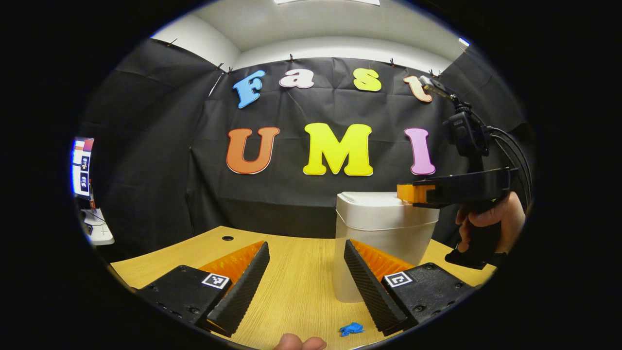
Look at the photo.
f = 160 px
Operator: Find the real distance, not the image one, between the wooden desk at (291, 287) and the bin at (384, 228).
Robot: I'd say 28.6 cm.
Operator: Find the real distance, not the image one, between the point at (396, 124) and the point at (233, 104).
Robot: I'd say 93.4 cm.
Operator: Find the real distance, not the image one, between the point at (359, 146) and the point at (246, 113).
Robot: I'd say 63.2 cm.
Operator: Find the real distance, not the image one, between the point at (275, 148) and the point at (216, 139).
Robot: I'd say 34.5 cm.
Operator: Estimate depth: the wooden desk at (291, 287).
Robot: The depth is 29.4 cm.
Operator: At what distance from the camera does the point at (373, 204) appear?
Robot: Approximately 19.8 cm.
